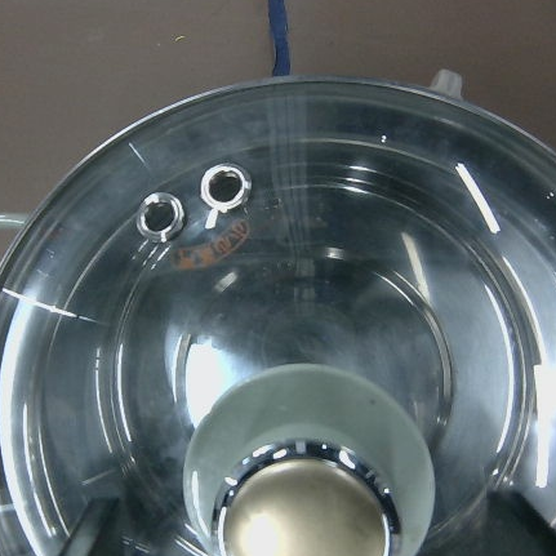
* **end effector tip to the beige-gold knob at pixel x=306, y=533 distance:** 2 cm
